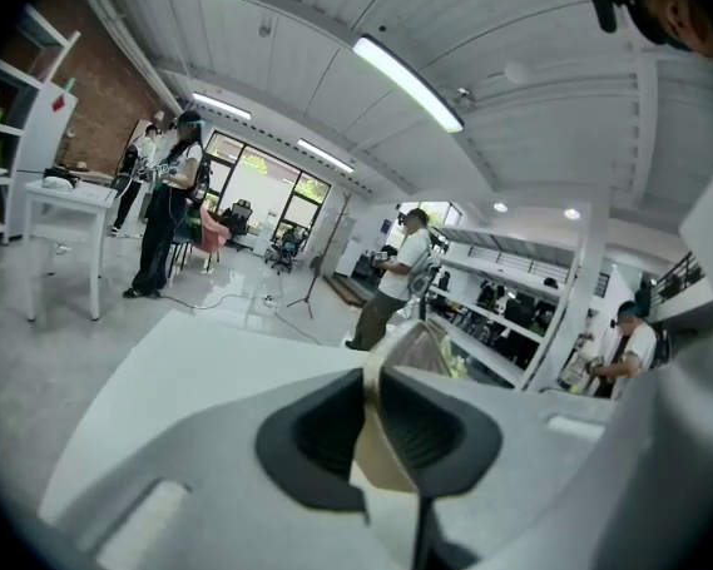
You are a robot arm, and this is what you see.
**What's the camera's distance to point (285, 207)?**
4009mm, roughly.

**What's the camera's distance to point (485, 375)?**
1931mm, roughly.

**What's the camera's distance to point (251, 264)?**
3146mm, roughly.

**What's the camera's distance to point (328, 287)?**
3955mm, roughly.

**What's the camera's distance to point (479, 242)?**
2268mm, roughly.

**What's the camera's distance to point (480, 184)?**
2352mm, roughly.

